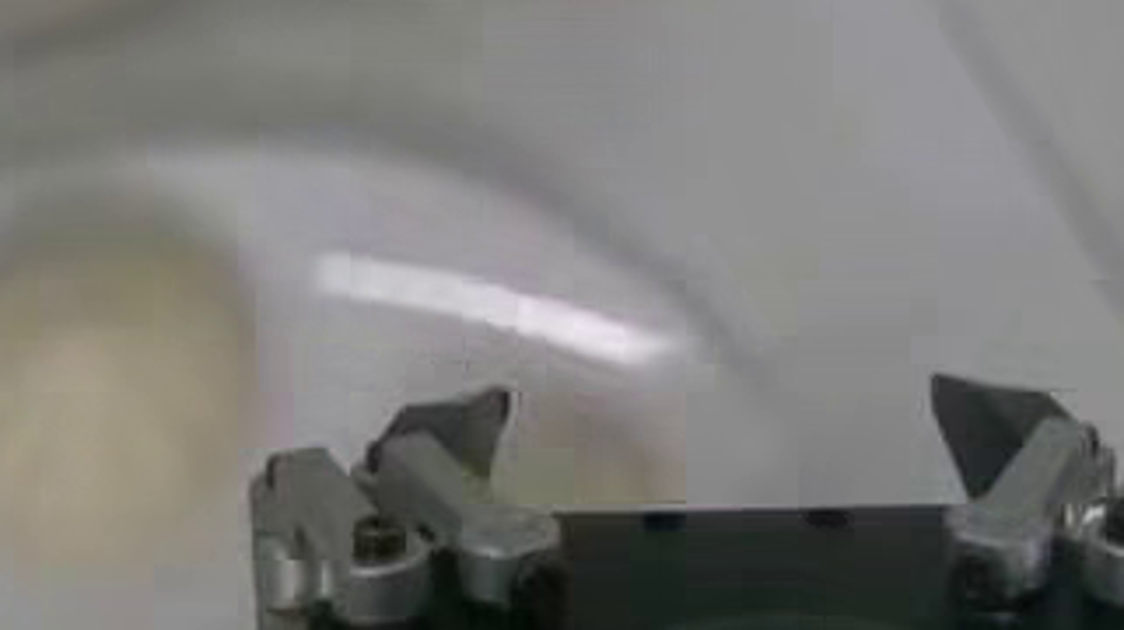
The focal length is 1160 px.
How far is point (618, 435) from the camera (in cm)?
33.4
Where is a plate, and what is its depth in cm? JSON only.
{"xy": [481, 302], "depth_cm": 34.2}
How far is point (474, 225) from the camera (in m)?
0.35
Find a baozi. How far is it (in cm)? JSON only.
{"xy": [75, 372], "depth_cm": 30.4}
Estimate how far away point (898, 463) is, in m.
0.37
